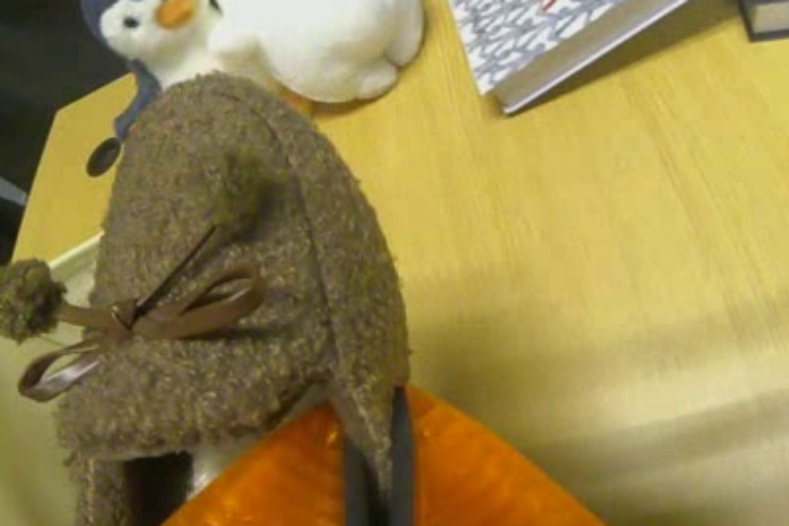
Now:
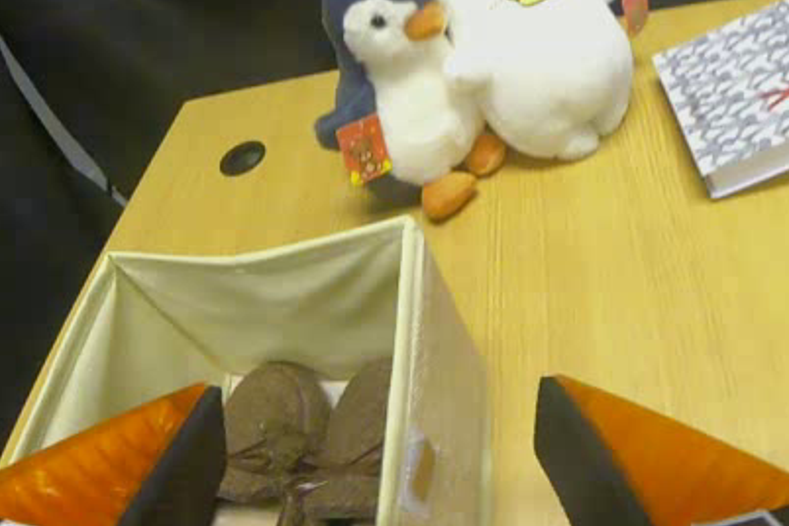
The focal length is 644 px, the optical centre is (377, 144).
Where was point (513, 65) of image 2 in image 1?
[276, 25]
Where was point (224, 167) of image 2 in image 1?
[90, 169]
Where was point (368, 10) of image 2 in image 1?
[117, 15]
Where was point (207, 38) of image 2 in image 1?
[54, 50]
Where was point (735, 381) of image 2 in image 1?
[545, 307]
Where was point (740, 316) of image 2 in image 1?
[544, 237]
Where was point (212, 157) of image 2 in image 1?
[81, 161]
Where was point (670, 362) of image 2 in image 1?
[477, 294]
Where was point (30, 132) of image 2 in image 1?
out of view
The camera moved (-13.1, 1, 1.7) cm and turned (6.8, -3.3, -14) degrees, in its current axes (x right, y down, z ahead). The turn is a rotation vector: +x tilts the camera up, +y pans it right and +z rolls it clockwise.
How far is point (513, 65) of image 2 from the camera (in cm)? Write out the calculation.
Same point in image 1: (276, 25)
Lens distortion: too large to triangulate
Depth: about 46.8 cm
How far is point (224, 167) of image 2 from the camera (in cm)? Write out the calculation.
Same point in image 1: (90, 169)
Lens distortion: too large to triangulate
Depth: about 71.6 cm
